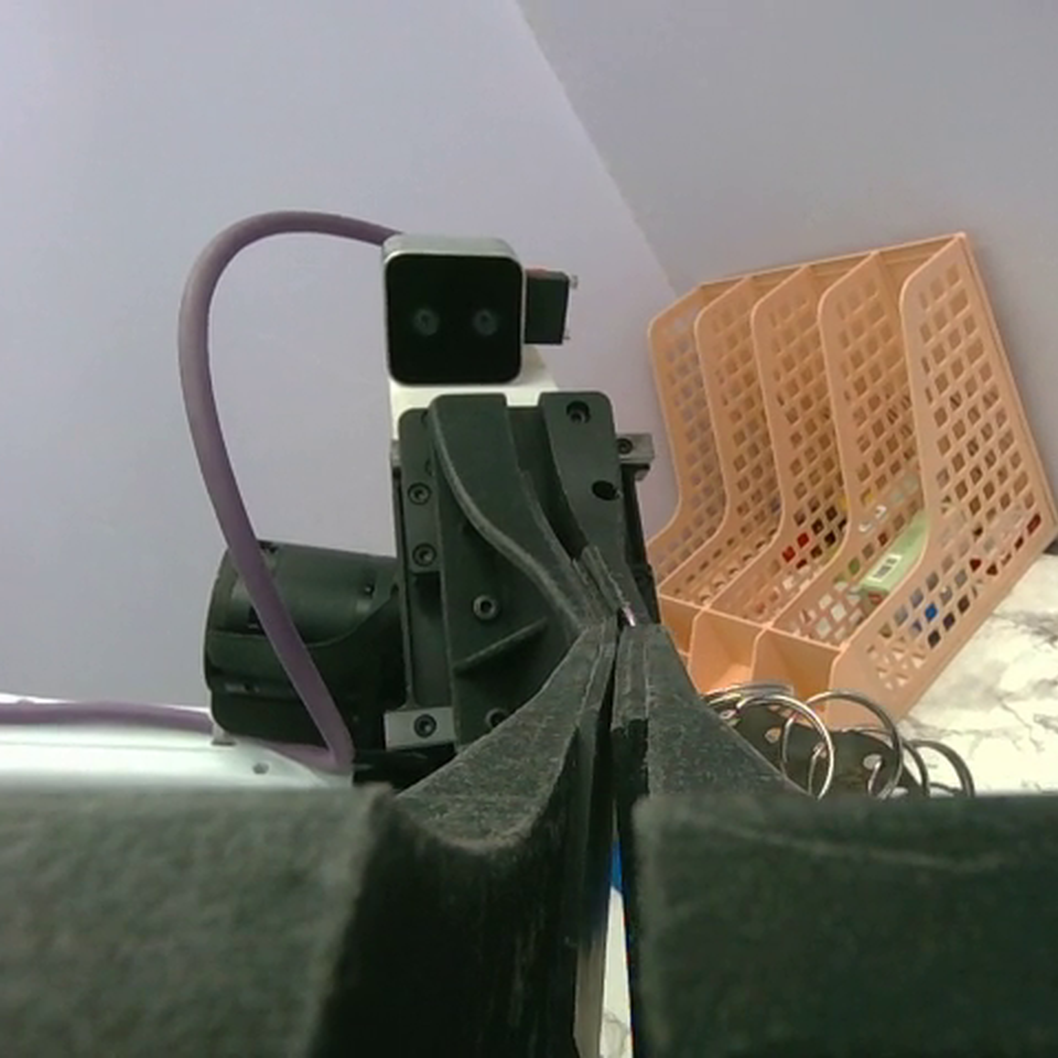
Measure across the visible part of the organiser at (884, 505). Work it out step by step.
Physical span: about 37.5 cm
Edge pixels: (802, 267), (887, 704)
Span in pixels = sqrt((887 - 802)^2 + (704 - 267)^2) = 445 px
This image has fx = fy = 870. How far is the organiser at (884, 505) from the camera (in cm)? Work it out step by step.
Distance = focal length * physical span / span in pixels = 870 * 37.5 / 445 = 73.3 cm
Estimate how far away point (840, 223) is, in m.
0.717
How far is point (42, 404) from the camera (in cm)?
61.9
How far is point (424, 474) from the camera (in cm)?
23.8
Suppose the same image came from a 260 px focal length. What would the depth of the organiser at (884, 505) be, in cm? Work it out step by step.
Distance = focal length * physical span / span in pixels = 260 * 37.5 / 445 = 21.9 cm
